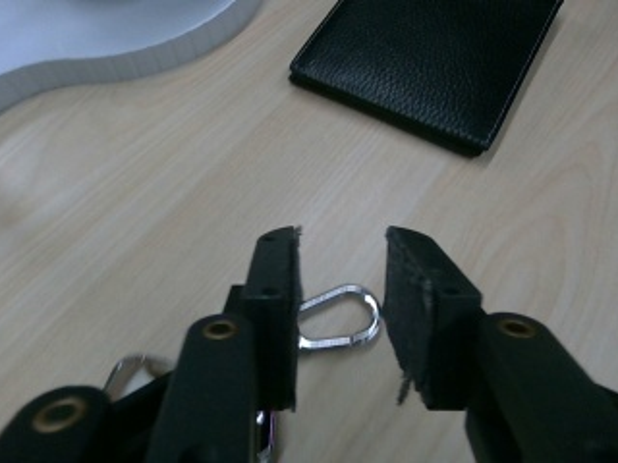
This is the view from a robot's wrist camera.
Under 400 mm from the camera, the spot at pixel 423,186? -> Yes.
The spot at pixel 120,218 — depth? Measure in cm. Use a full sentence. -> Measured from the camera, the spot at pixel 120,218 is 17.2 cm away.
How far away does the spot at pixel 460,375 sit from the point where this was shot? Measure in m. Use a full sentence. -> The estimated depth of the spot at pixel 460,375 from the camera is 0.077 m.
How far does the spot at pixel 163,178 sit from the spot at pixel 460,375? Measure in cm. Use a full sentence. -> The estimated distance from the spot at pixel 163,178 to the spot at pixel 460,375 is 14.7 cm.
